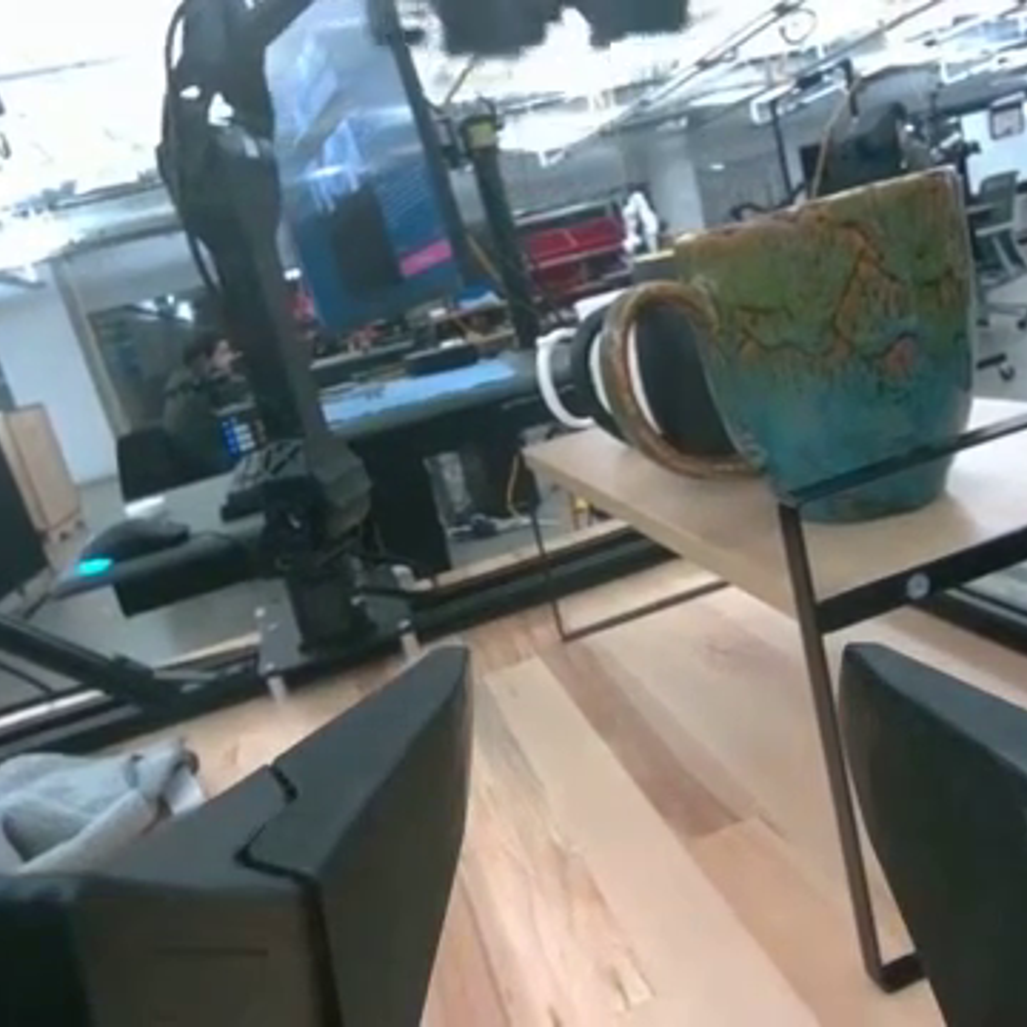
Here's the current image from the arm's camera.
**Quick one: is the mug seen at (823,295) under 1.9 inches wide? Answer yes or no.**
No.

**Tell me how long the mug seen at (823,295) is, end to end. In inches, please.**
Approx. 5.0 inches.

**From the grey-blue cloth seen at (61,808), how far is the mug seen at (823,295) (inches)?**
Approx. 19.7 inches.

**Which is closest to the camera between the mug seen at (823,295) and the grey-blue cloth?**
The mug.

